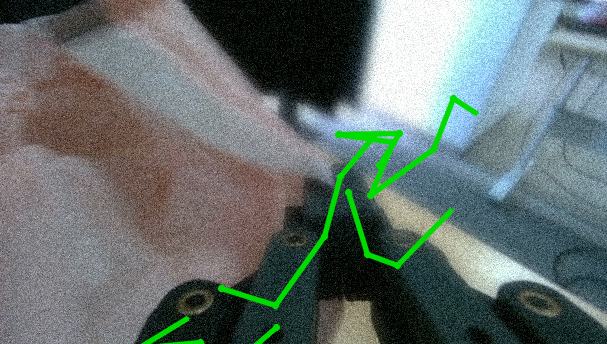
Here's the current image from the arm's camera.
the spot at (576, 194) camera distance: 1.57 m.
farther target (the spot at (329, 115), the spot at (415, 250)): The spot at (329, 115).
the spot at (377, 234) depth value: 0.08 m.
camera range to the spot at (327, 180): 0.10 m.
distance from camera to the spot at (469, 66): 1.51 m.
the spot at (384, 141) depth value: 1.85 m.
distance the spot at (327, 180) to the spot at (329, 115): 1.58 m.
